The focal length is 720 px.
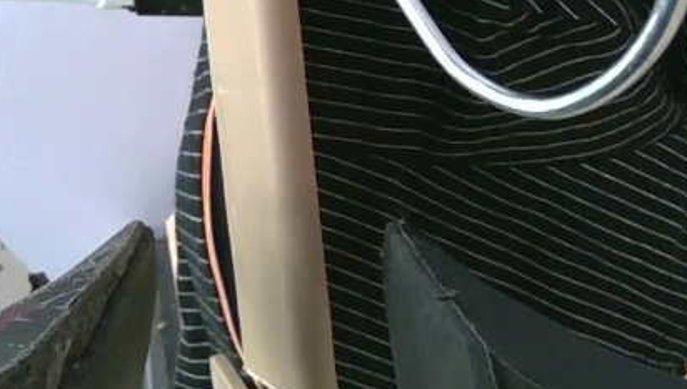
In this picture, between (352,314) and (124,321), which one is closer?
(124,321)

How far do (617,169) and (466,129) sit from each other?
4.6 cm

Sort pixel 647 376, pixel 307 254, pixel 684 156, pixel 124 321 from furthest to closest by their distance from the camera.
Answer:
pixel 684 156 → pixel 307 254 → pixel 124 321 → pixel 647 376

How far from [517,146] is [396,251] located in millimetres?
60

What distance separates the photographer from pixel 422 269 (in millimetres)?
116

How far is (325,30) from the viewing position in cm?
15.7

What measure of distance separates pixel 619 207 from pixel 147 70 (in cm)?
69.6

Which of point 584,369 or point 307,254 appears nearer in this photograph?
point 584,369

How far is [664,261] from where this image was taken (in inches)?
8.01

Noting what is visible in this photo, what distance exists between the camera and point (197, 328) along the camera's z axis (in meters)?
0.20

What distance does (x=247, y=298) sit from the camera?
0.16 meters

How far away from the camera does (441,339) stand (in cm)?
10.2

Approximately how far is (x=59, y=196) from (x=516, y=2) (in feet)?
2.52

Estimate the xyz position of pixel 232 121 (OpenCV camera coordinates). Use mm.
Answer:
(-23, -15, 149)

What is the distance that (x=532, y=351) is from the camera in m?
0.09

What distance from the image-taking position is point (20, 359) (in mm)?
77

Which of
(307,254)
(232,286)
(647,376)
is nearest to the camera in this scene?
(647,376)

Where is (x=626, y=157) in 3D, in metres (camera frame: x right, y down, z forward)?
(0.073, -0.010, 0.193)

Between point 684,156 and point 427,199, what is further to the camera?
point 684,156

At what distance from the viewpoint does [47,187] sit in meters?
0.83

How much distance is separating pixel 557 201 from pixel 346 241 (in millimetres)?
58

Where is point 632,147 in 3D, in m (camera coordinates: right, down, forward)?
(0.075, -0.013, 0.193)

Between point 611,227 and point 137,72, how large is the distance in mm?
698
